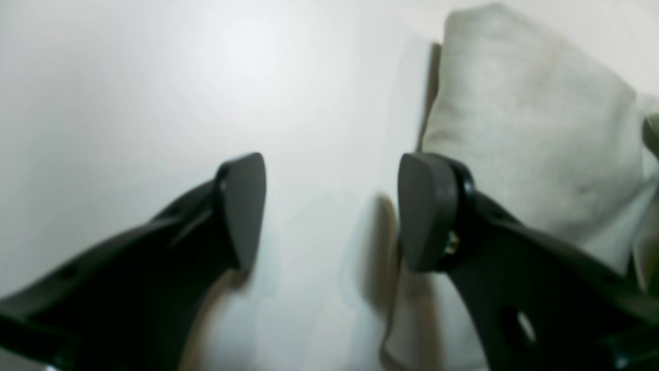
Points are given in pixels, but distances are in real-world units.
| spatial distance the spot at (650,39) to the spot at (25,162) | 0.387 m. |
| the spot at (241,47) distance from viewpoint | 0.120 m. |
| distant one of the spot at (650,39), the spot at (25,162) | The spot at (650,39). |
| depth reading for the spot at (137,24) | 0.110 m. |
| distance camera to the spot at (243,87) | 0.120 m. |
| Euclidean the spot at (137,24)–the spot at (274,26) | 0.054 m. |
| the spot at (25,111) distance from viewpoint | 0.099 m. |
| camera depth of the spot at (274,26) | 0.124 m. |
